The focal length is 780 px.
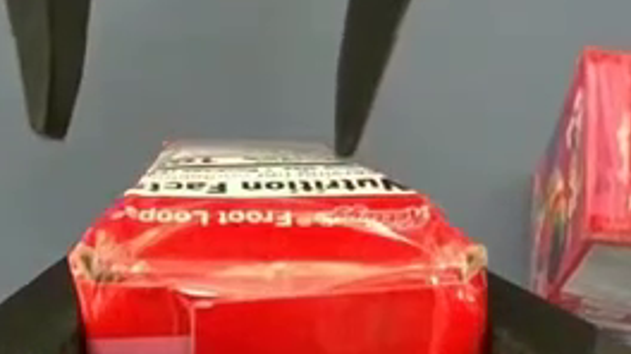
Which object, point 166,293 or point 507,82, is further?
point 507,82

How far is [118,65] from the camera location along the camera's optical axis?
1.383ft

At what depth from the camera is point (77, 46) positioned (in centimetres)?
15.3

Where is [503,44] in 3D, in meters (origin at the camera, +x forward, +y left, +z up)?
(0.418, -0.095, 0.069)

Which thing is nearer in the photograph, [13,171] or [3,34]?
[13,171]

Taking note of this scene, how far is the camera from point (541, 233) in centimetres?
34.2

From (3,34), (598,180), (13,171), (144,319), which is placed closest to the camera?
(144,319)

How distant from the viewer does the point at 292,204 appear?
0.309ft

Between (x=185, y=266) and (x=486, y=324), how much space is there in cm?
3.1

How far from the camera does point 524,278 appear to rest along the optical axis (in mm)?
373

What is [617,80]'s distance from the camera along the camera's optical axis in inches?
10.64

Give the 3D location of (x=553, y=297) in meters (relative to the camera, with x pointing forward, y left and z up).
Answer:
(0.313, -0.087, -0.045)

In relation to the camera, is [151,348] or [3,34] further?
[3,34]

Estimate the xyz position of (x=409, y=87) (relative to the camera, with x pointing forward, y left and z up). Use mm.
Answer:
(411, -47, 47)

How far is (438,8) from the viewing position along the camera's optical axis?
0.43 meters

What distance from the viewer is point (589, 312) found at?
1.063 ft

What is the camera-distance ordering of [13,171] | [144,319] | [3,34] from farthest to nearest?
[3,34] → [13,171] → [144,319]

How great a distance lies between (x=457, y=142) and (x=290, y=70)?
94 mm

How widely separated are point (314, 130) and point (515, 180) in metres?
0.10

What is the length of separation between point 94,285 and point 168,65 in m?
0.36

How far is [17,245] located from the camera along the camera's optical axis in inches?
15.06

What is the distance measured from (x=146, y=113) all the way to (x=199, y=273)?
344 mm
